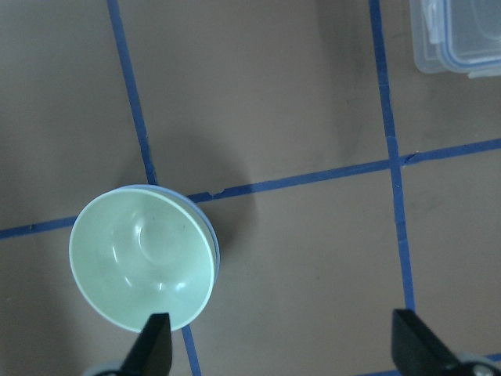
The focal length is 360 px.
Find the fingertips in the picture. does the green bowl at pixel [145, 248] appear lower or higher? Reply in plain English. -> The green bowl at pixel [145, 248] is higher in the picture.
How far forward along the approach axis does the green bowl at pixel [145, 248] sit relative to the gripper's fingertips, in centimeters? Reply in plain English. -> It's 21.5 centimetres.
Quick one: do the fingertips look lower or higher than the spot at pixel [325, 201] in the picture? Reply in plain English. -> The fingertips are lower in the picture.
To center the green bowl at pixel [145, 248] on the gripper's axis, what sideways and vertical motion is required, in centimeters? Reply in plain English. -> Shift 12.3 centimetres to the left and 2.9 centimetres down.
